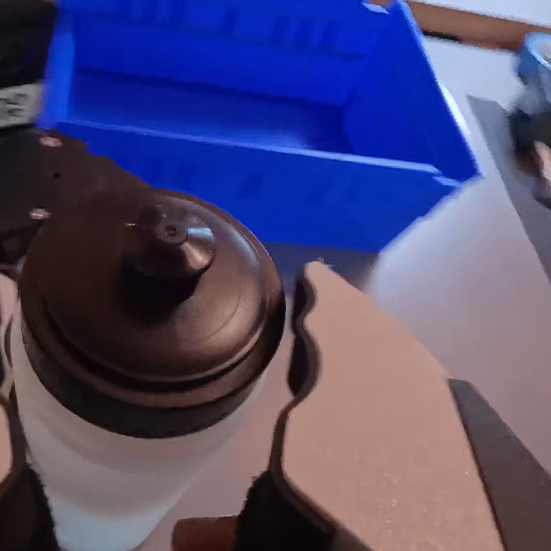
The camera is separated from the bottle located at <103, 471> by 0.132 m.
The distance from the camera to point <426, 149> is 0.446 m.
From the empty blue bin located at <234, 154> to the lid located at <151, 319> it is 0.239 m.
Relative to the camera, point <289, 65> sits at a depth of 0.522 m.
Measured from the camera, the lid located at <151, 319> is 0.113 m away.
